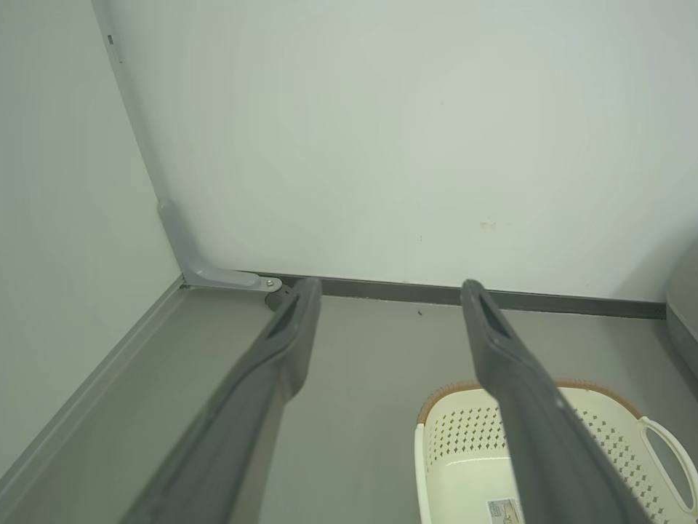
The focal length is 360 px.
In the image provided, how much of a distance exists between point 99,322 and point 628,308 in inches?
39.34

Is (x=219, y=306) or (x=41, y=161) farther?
(x=219, y=306)

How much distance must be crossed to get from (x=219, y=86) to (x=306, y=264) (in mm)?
355

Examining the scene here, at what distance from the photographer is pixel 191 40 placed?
1.849ft

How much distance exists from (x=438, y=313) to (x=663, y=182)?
0.471 metres

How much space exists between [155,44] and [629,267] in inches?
36.39

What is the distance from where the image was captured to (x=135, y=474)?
512mm

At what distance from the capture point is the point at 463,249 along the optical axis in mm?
691

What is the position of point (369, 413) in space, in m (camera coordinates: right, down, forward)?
(0.034, 0.252, 0.575)

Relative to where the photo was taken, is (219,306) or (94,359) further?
(219,306)

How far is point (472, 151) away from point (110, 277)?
0.622m

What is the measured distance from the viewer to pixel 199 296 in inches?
32.02

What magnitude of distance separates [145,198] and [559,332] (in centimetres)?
83.4

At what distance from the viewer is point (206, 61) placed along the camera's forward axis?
1.897 feet

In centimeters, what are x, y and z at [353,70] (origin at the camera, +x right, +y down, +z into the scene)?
(0.8, -28.9, 54.9)

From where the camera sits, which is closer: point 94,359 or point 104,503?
point 104,503

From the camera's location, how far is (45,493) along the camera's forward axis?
1.594 ft

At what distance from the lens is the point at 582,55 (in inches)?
18.84

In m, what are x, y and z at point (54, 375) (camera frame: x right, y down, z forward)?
(-0.410, 0.158, 0.516)

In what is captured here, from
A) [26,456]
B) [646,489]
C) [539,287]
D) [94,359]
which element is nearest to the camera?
[646,489]

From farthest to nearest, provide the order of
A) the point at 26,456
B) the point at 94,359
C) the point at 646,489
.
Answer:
the point at 94,359, the point at 26,456, the point at 646,489

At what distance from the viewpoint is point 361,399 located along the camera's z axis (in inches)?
23.43

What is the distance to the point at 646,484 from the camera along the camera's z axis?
0.371 m
